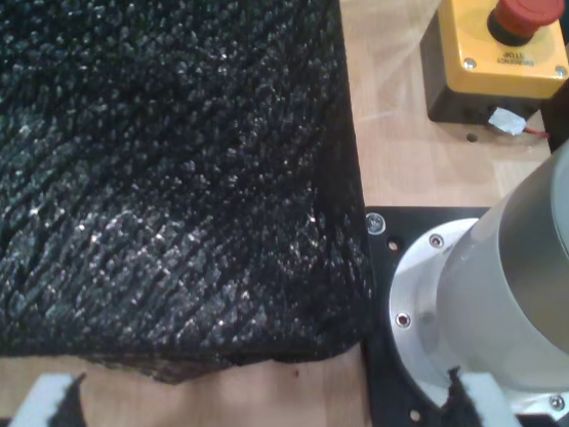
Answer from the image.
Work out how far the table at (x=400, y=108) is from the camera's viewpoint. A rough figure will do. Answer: The camera is 419mm from the table at (x=400, y=108).
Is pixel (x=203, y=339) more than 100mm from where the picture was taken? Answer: yes
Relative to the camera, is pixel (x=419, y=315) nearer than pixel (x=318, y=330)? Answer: no
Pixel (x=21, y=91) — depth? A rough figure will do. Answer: Looks like 282mm.
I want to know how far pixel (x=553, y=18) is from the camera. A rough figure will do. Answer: Estimated at 351mm.
